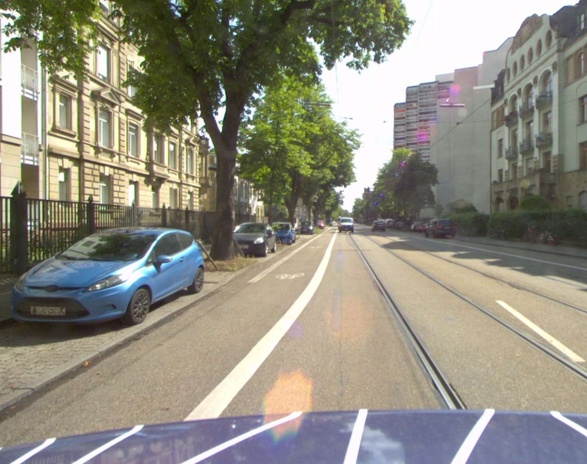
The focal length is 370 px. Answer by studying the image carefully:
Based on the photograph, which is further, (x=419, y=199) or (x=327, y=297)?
(x=419, y=199)

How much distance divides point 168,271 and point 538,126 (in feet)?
112

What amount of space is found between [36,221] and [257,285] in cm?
615

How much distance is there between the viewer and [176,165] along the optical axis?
33998 millimetres

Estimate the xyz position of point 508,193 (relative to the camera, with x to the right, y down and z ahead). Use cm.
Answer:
(2068, -368, 3250)

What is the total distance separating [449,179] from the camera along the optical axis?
2677 inches

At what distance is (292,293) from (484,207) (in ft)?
152

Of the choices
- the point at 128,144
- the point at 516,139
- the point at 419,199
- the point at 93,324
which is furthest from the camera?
the point at 419,199

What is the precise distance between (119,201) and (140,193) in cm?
280

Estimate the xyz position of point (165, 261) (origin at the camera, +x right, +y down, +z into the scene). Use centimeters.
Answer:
(-240, 57, 802)

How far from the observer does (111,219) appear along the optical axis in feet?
48.5

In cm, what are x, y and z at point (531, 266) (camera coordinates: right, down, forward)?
(848, 125, 1198)

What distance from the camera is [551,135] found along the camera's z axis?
2716 cm

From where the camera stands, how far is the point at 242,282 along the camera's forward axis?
36.5ft

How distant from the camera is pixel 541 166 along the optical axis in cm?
2922

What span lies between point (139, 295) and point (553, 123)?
33134 millimetres

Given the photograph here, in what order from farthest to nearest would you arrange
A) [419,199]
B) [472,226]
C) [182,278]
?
1. [419,199]
2. [472,226]
3. [182,278]

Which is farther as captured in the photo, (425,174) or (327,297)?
(425,174)

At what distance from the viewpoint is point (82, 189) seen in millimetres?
22481

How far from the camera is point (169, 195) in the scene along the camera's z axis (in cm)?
3275

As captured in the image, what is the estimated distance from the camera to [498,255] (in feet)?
51.2

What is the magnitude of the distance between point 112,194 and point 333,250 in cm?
1412

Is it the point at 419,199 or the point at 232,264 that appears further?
the point at 419,199
